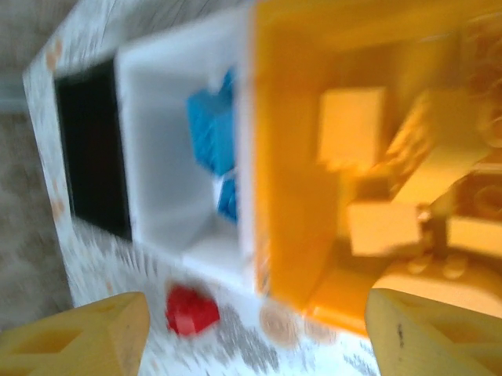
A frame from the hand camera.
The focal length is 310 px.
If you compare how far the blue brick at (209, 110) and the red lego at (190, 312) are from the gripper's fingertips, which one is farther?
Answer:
The red lego
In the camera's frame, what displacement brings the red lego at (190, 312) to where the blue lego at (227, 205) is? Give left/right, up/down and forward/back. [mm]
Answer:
Right by 40 millimetres, up by 107 millimetres and back by 54 millimetres
